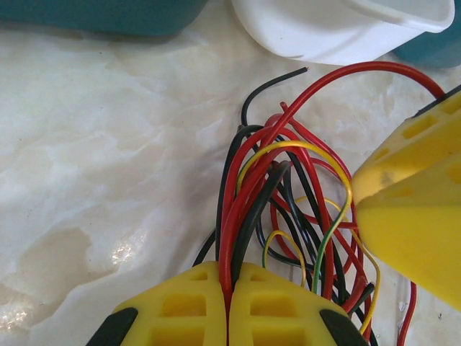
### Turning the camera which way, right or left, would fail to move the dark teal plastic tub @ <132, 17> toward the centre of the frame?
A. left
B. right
B. right

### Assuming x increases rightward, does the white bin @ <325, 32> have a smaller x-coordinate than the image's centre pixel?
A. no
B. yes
A. no

